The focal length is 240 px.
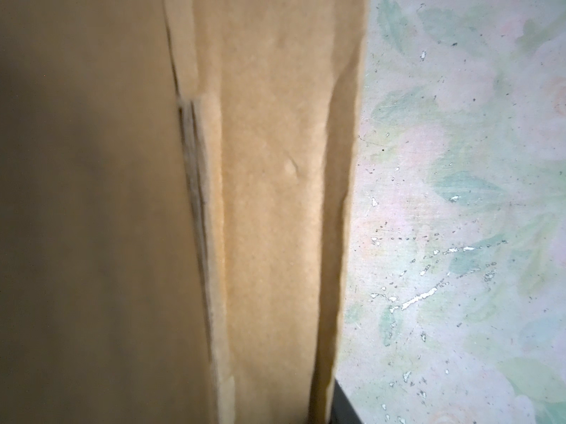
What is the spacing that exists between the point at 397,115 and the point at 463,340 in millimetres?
189

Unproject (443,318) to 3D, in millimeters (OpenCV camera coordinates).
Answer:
(139, 87, 210)

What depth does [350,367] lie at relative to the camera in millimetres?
217

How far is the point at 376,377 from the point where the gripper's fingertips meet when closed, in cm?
17.8

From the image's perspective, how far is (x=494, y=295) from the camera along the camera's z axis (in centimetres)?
20.6

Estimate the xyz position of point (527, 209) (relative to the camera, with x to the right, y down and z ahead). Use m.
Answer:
(0.196, -0.001, 0.204)

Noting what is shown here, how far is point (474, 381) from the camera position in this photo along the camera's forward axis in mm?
208

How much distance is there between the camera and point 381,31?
0.694ft

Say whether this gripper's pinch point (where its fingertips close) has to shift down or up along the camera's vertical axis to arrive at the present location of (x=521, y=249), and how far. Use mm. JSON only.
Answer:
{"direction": "up", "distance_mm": 29}

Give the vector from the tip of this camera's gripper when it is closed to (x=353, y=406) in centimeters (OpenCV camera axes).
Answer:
(7.3, 11.4, 12.7)

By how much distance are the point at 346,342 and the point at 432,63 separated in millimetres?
233

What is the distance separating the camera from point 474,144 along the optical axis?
20.7cm

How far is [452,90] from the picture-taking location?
0.21 metres

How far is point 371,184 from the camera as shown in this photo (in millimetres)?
213

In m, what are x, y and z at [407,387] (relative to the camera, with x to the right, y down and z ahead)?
(0.113, 0.150, 0.213)

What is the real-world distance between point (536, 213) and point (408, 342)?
0.463 ft

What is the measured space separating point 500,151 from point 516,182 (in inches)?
1.05

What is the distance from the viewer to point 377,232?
0.21m

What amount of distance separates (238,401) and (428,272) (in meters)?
0.20

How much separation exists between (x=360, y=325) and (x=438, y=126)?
0.17 meters

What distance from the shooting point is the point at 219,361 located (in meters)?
0.08
